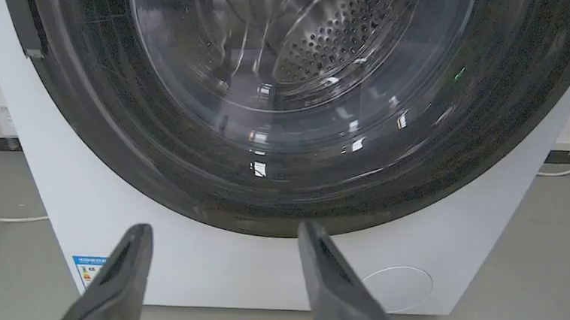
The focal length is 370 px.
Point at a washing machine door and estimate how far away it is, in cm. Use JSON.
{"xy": [328, 94], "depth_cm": 41.1}
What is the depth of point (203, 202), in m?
0.415
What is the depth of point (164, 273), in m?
0.555
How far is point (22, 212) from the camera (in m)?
0.860
